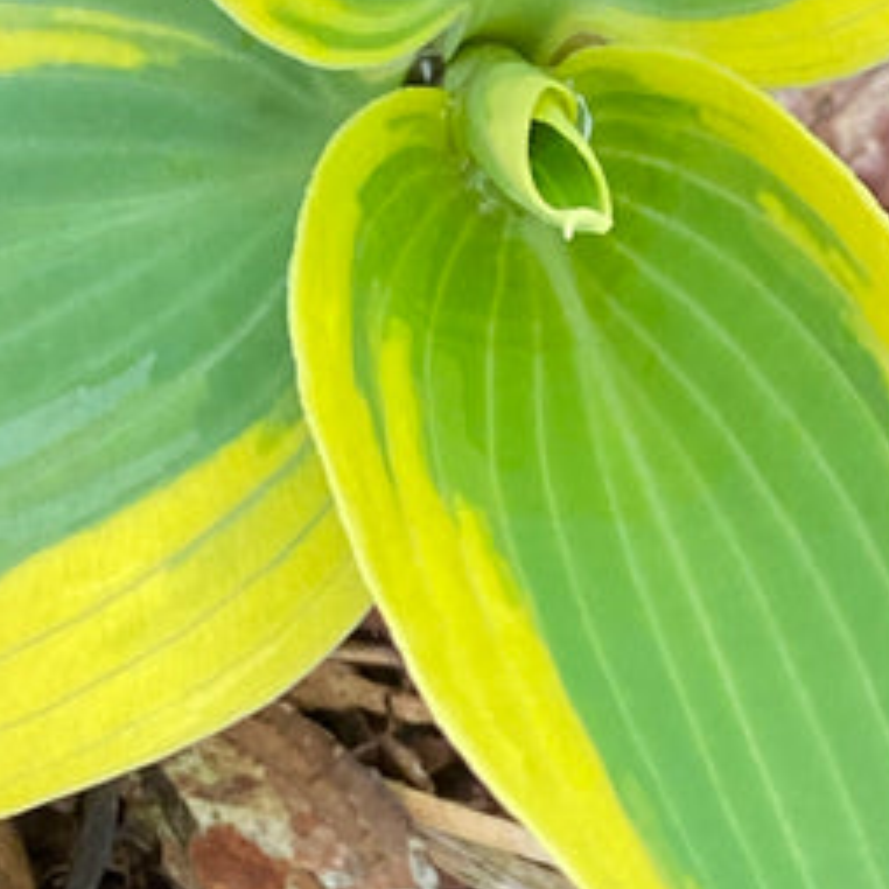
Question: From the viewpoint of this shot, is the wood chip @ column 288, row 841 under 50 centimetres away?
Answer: yes

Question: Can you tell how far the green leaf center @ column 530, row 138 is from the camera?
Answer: 32.6 centimetres

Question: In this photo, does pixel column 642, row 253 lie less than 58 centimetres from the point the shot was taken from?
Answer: yes

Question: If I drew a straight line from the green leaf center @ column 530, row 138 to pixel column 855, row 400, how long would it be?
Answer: 4.4 centimetres

